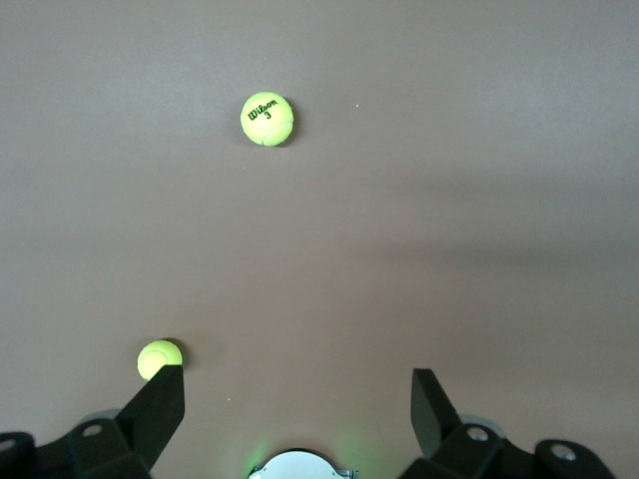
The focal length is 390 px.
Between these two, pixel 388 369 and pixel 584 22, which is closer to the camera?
pixel 584 22

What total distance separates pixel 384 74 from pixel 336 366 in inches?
18.16

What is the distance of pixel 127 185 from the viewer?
58.3 cm

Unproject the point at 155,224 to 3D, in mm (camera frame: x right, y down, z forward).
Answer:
(-259, -31, 597)

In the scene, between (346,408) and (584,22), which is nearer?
(584,22)

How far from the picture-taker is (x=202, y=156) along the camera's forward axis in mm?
567

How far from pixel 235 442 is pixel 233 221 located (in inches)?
16.38

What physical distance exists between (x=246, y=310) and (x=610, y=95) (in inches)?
24.13

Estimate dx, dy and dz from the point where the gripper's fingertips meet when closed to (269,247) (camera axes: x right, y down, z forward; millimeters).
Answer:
(-73, -56, 436)

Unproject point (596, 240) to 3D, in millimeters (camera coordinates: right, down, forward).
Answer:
(413, -4, 578)

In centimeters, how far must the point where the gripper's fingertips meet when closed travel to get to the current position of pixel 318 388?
53.6

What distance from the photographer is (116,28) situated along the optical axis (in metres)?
0.53

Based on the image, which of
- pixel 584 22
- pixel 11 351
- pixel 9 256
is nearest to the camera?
pixel 584 22

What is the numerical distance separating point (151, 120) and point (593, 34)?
61.2 cm

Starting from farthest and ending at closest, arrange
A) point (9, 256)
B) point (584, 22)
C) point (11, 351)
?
1. point (11, 351)
2. point (9, 256)
3. point (584, 22)

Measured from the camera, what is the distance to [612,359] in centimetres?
62.9

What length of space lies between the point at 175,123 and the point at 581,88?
22.32 inches

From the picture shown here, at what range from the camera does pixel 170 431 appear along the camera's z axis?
138 millimetres

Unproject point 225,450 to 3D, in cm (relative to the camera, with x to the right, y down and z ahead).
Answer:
(-18.0, 38.3, 71.1)

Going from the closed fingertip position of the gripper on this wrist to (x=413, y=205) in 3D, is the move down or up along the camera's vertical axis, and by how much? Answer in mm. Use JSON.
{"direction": "up", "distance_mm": 120}

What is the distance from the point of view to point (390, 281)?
0.61 m

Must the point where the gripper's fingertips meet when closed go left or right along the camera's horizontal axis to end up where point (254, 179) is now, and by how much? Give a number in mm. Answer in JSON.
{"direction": "left", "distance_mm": 91}

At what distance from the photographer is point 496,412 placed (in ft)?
2.18

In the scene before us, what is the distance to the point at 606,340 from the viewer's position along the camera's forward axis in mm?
621

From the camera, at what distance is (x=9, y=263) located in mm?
626

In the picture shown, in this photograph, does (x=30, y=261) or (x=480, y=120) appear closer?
(x=480, y=120)

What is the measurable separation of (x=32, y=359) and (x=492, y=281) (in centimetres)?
79.1
